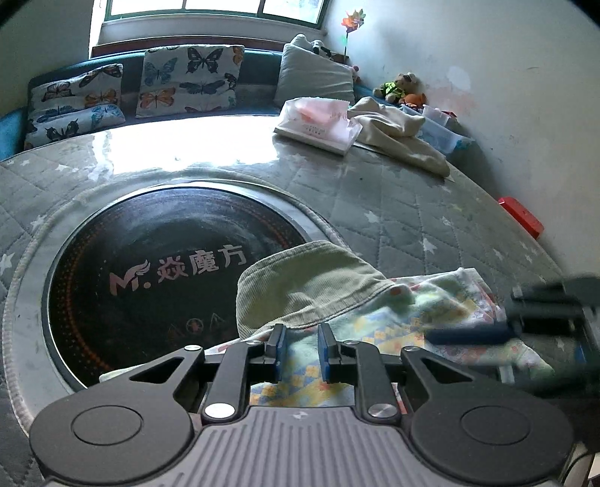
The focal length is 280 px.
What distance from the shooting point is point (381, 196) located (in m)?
0.35

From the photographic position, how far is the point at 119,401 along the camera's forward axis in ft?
0.18

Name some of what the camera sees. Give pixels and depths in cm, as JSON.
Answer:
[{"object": "black cooktop", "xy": [150, 270], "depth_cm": 19.4}, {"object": "worktop", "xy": [394, 210], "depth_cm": 33.1}, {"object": "tissue pack", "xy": [319, 124], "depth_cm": 39.3}]

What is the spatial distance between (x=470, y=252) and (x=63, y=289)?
1.412 ft

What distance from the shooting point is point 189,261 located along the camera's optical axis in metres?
0.21

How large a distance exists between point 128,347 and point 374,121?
52.0 cm

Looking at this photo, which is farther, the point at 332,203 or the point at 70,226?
the point at 332,203

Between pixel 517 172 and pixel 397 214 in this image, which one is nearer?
pixel 397 214

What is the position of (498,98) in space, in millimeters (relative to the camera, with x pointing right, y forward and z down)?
(1182, 1134, -995)

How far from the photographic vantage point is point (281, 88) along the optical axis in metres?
1.58

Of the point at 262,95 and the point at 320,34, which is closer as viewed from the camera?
the point at 262,95

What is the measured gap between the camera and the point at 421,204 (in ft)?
1.20

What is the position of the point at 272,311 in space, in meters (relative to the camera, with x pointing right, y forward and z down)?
(-0.019, 0.184, 0.031)

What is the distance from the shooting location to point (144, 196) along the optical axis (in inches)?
9.83

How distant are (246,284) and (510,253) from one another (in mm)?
397

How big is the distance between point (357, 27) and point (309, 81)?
731 millimetres

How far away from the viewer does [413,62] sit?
4.997 feet

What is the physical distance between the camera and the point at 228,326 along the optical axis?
0.18 m
